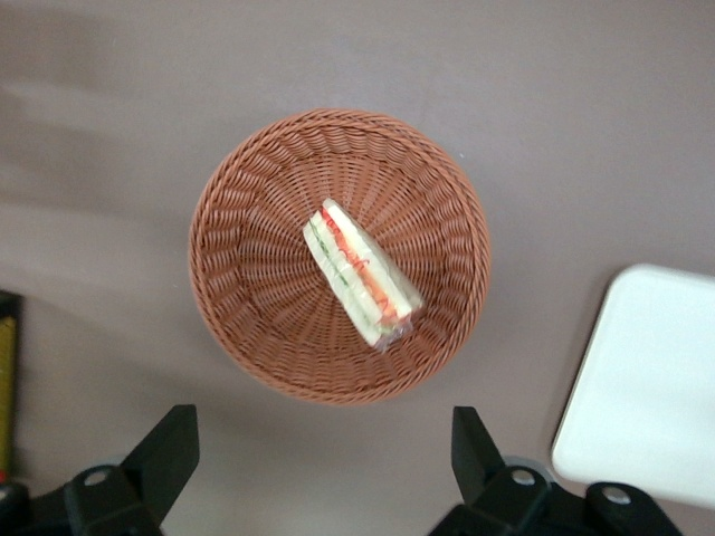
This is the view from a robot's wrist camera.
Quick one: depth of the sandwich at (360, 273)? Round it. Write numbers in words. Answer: thirty-eight centimetres
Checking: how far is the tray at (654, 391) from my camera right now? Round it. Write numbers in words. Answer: fifty centimetres
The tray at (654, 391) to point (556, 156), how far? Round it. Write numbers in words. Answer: thirty centimetres
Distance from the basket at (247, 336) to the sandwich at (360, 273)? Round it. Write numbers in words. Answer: sixteen centimetres
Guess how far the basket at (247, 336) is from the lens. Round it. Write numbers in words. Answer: forty-six centimetres
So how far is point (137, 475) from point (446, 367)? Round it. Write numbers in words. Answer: forty-two centimetres
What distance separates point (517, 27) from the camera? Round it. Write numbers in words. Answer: forty-two centimetres
